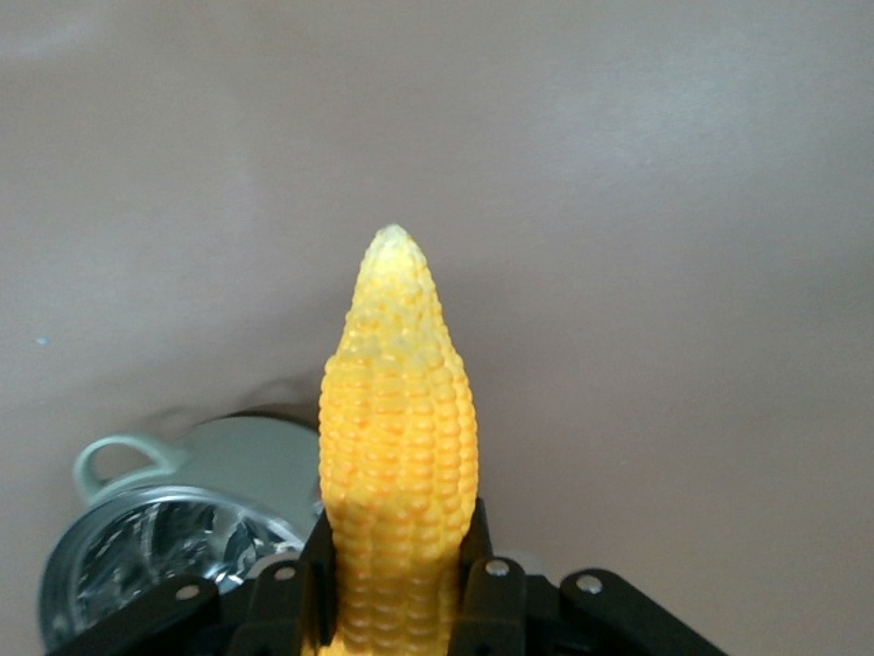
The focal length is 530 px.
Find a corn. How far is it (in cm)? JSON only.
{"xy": [399, 472], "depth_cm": 12.6}
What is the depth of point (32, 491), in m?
0.500
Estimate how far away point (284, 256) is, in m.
0.428
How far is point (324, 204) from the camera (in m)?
0.415
